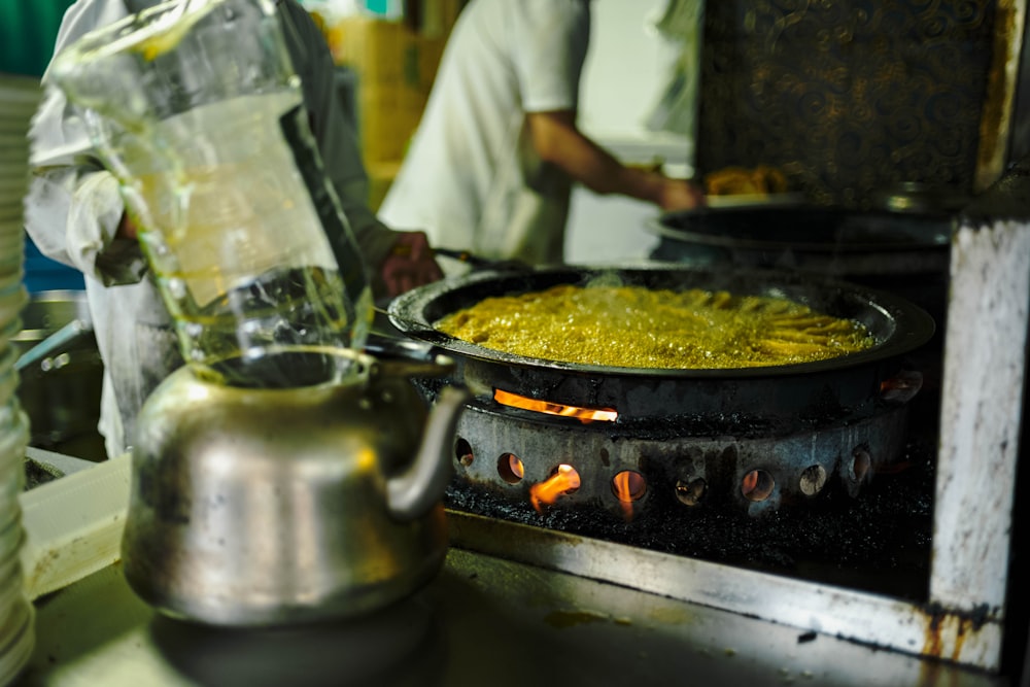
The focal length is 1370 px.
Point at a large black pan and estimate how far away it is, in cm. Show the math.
Pixel: (678, 384)
Opposite edges: (393, 322), (917, 347)
Size in pixels = √((917 − 393)² + (347 − 322)²) = 525 px
Physical size ≈ 48.8 cm
Depth = focal length × physical size / size in pixels = 1370 × 48.8 / 525 = 127.3 cm
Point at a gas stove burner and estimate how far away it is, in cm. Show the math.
Pixel: (679, 410)
Opposite edges: (469, 406), (905, 406)
Size in pixels = 905 − 469 = 436 px
Physical size ≈ 40.5 cm
Depth = focal length × physical size / size in pixels = 1370 × 40.5 / 436 = 127.3 cm
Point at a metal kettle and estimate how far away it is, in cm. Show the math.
Pixel: (288, 495)
Opposite edges: (125, 539), (452, 449)
Size in pixels = √((452 − 125)² + (539 − 449)²) = 339 px
Physical size ≈ 25.5 cm
Depth = focal length × physical size / size in pixels = 1370 × 25.5 / 339 = 103.1 cm
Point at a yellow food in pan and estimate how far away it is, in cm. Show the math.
Pixel: (655, 328)
Opposite edges: (439, 321), (874, 340)
Size in pixels = √((874 − 439)² + (340 − 321)²) = 435 px
Physical size ≈ 48.4 cm
Depth = focal length × physical size / size in pixels = 1370 × 48.4 / 435 = 152.4 cm
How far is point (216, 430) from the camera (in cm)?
102.1
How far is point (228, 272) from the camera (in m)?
1.14
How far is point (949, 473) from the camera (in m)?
1.07
